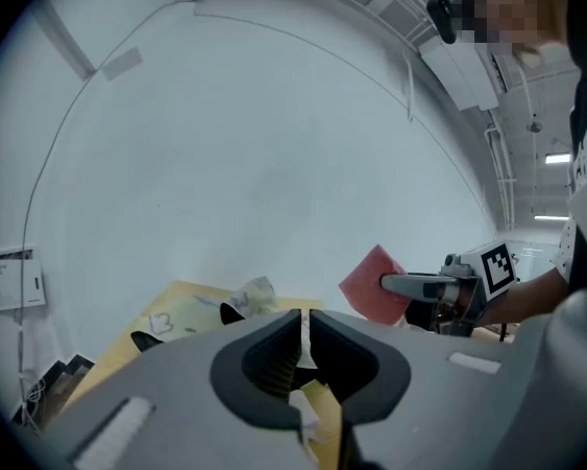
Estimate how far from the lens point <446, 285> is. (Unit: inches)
~5.7 in

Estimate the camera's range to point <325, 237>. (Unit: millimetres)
~681 mm

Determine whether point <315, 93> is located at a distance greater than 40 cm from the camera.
yep

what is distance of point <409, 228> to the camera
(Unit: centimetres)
~86.2 cm

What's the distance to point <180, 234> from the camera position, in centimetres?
~51.0 cm

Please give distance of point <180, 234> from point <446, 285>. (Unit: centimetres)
~70.8 cm

